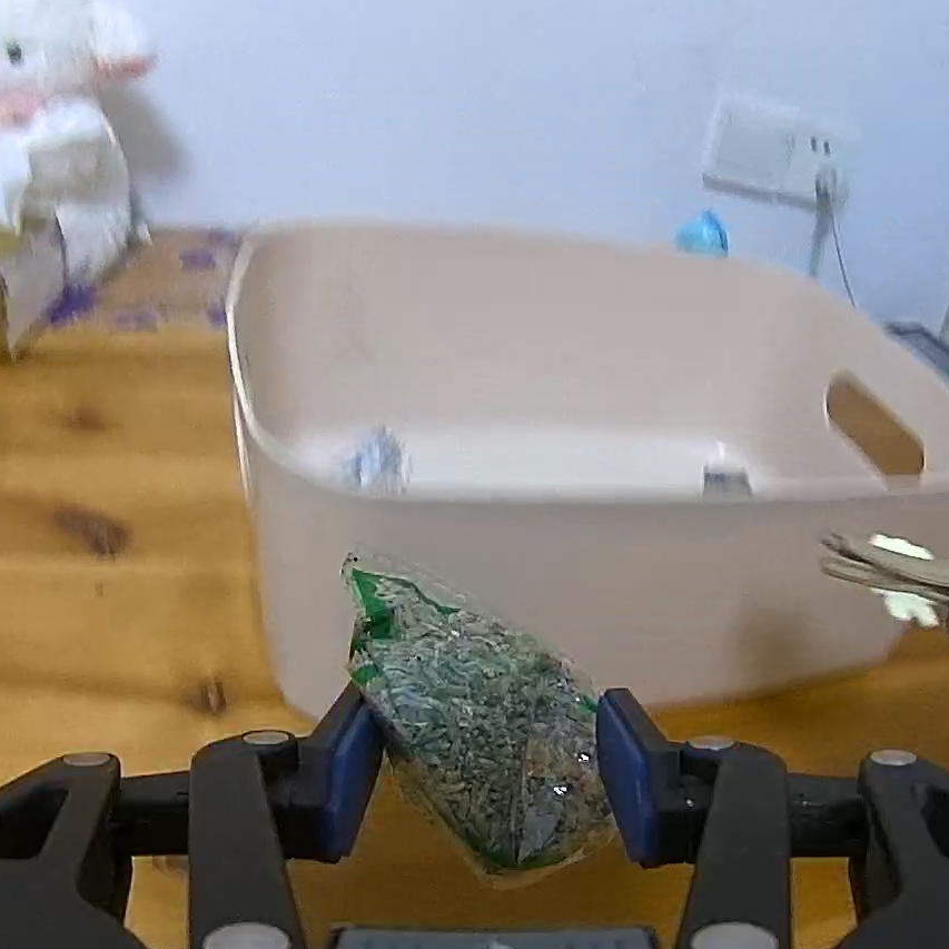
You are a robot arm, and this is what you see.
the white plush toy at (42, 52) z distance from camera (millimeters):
435
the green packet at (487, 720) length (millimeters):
67
